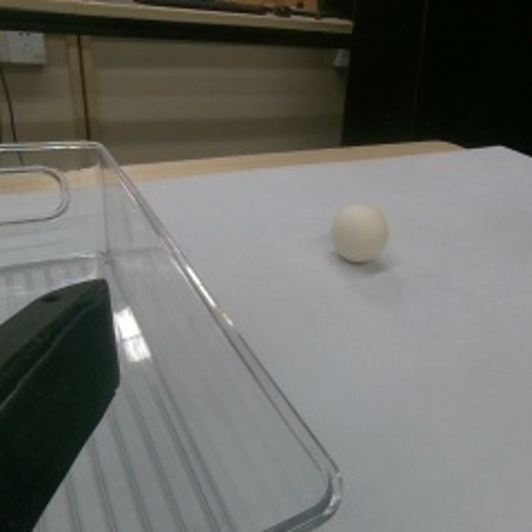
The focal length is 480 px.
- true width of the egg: 3.9 cm
